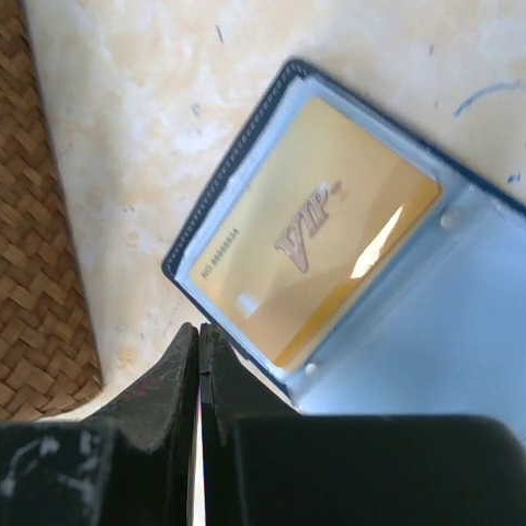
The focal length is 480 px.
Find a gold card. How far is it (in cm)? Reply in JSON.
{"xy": [335, 199], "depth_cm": 16.2}
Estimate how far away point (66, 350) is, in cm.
22.4
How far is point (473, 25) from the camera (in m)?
0.15
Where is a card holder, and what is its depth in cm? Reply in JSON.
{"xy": [407, 298], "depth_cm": 15.3}
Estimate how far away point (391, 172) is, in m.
0.15
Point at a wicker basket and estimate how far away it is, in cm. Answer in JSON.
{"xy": [0, 361], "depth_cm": 19.5}
